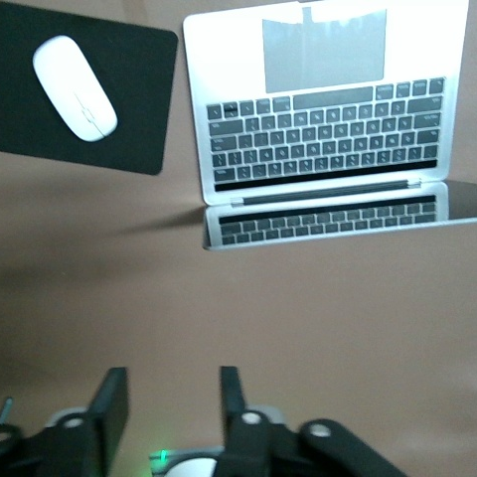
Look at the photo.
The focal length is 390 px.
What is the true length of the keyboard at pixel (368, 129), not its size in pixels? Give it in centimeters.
27.3
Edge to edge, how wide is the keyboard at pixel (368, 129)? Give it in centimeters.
10.1
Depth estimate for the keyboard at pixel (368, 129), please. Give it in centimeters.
45.2
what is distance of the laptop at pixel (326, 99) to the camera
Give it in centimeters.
44.1
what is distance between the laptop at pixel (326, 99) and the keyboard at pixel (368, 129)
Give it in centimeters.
6.3
